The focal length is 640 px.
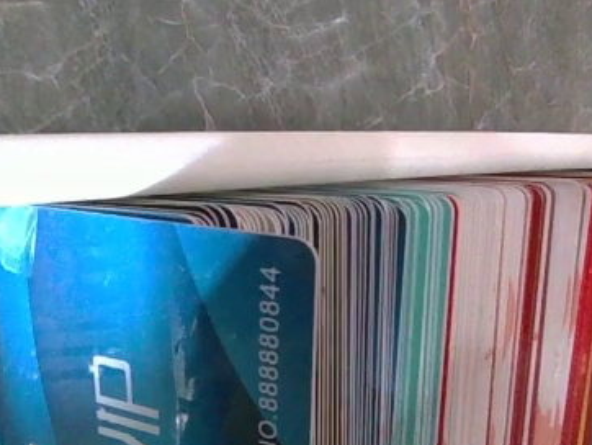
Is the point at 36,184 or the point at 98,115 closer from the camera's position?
the point at 36,184

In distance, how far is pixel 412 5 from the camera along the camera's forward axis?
0.569 feet

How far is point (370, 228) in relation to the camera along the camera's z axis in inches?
4.04

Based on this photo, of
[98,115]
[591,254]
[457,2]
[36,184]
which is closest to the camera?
[36,184]

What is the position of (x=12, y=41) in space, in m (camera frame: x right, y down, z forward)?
(-0.050, -0.032, 0.113)

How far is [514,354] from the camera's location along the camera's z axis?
0.134 metres

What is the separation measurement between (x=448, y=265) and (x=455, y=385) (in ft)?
0.082

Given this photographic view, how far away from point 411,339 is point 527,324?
3.7 cm

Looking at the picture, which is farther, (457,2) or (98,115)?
(457,2)

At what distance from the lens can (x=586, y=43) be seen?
228 mm

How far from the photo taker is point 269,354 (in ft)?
0.256

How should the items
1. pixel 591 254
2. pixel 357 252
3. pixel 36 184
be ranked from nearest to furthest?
pixel 36 184
pixel 357 252
pixel 591 254

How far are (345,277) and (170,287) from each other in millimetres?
30

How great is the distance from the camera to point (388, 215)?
105 millimetres

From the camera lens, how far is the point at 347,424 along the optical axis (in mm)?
106

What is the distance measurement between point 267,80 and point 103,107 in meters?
0.040

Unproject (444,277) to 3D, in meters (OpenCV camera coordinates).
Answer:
(0.026, 0.010, 0.115)

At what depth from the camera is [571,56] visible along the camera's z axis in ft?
0.734

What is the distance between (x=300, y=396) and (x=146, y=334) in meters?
0.023

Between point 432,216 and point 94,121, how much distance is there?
67 mm

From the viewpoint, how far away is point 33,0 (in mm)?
115

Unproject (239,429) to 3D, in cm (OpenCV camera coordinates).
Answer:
(-0.7, 2.7, 8.2)

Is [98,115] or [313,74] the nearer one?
[98,115]
